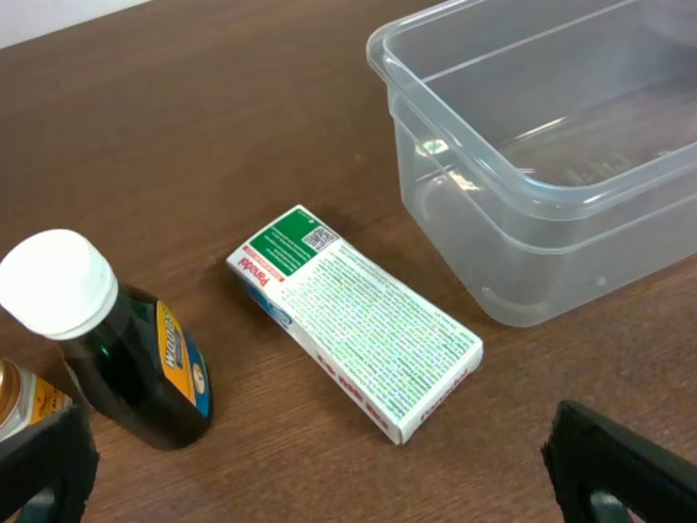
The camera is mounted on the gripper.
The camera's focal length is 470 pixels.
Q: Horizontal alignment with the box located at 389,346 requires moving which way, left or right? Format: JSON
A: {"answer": "right"}
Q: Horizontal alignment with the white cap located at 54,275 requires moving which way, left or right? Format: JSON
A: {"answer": "left"}
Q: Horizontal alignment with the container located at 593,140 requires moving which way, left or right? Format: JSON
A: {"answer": "right"}
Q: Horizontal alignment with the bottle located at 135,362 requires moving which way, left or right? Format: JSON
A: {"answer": "left"}
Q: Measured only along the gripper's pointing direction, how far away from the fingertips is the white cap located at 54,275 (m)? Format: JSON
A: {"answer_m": 0.051}
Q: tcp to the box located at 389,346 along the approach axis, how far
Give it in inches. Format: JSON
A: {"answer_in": 3.7}
